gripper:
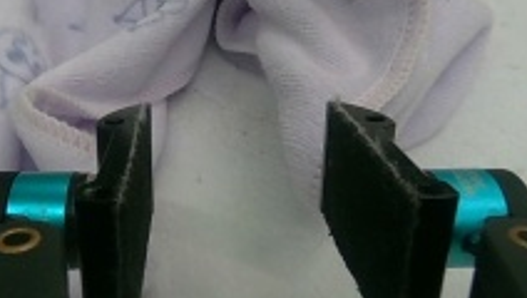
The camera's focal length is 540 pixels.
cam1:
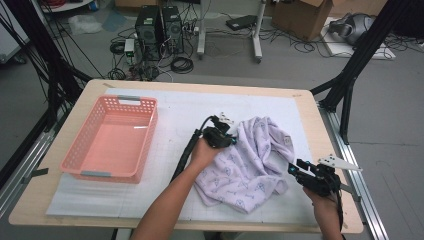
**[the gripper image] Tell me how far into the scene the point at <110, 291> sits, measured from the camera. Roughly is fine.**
About 73 millimeters

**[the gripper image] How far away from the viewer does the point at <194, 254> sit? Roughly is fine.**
About 165 millimeters

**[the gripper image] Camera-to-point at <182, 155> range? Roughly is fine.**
About 188 millimeters

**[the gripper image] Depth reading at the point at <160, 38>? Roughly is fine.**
About 172 millimeters

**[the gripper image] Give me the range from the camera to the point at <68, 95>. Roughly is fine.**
About 165 millimeters

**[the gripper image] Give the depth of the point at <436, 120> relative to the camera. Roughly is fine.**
About 188 millimeters

